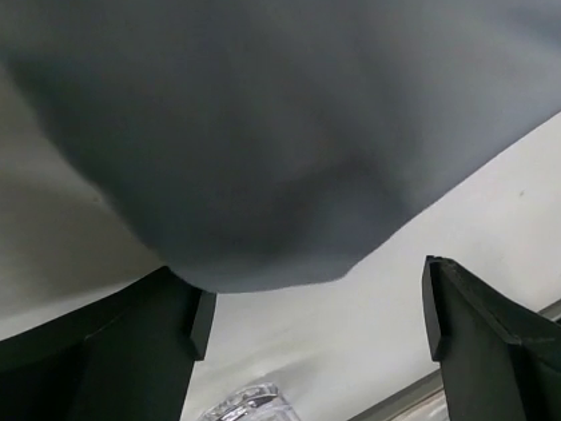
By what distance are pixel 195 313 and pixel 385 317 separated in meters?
0.14

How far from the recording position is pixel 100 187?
0.11 metres

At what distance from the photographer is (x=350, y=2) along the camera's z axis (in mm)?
105

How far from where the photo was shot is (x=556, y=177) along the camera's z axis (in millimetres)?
249

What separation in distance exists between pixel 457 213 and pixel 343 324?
72 millimetres

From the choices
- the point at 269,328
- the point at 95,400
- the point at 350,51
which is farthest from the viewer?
the point at 269,328

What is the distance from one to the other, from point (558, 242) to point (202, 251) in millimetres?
285

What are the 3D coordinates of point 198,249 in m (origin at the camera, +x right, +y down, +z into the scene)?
(-0.020, 0.010, 0.133)

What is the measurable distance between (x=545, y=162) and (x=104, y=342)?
0.21 metres

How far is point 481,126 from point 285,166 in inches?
2.80

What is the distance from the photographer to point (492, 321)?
0.09 meters

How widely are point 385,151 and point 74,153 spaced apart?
78 millimetres

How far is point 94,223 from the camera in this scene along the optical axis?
0.398ft

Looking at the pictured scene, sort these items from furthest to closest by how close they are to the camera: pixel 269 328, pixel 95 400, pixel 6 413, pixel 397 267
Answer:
1. pixel 397 267
2. pixel 269 328
3. pixel 95 400
4. pixel 6 413

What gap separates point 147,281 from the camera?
12.1cm

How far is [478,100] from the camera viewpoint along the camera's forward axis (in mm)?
149

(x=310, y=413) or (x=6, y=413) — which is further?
(x=310, y=413)

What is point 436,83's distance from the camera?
13.5cm

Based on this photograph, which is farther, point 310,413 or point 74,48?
point 310,413

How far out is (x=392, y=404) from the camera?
0.38m

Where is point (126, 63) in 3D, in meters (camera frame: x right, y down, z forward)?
(-0.026, -0.025, 0.092)

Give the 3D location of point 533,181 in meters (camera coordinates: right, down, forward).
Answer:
(0.121, -0.014, 0.238)

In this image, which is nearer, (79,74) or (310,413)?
(79,74)
